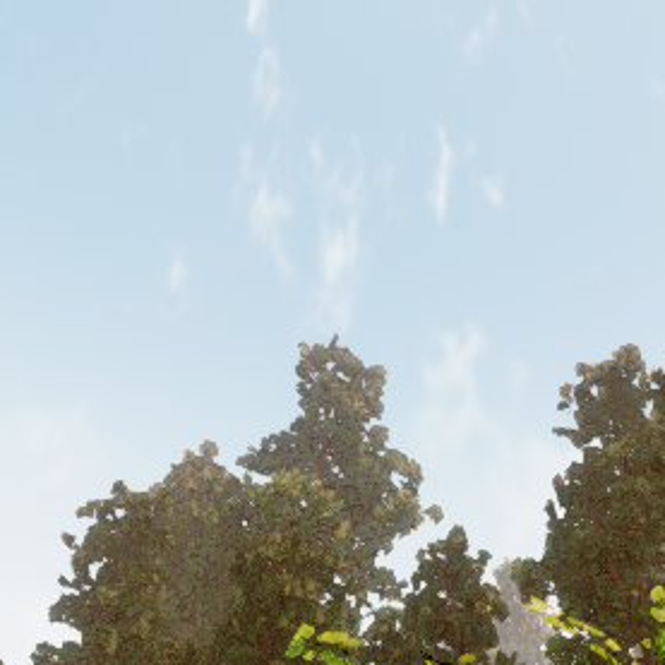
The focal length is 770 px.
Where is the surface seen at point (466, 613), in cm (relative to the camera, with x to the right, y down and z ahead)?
(830, 1740, 4590)

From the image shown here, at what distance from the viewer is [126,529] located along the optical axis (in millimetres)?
53866

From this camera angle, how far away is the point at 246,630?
42.1m

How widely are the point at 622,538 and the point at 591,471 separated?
5.19 m

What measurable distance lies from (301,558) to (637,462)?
24194mm

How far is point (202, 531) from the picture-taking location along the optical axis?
2925 inches

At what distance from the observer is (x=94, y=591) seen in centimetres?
4907

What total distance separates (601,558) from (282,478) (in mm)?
26164

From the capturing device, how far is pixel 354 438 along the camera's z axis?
72963mm

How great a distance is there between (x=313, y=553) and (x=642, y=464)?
23.4 meters

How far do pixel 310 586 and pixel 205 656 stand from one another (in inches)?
264

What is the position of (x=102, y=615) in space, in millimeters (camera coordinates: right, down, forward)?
(-15749, 19999, 54569)

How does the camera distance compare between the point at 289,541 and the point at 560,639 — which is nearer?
the point at 560,639

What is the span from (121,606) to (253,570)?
10.8m

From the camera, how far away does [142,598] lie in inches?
2022

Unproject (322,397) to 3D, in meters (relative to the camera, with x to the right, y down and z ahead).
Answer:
(-0.68, 6.79, 75.07)

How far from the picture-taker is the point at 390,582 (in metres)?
67.0

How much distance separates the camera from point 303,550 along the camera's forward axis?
156ft

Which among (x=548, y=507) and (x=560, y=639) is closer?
(x=560, y=639)

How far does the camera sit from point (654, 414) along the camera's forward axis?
55629 millimetres
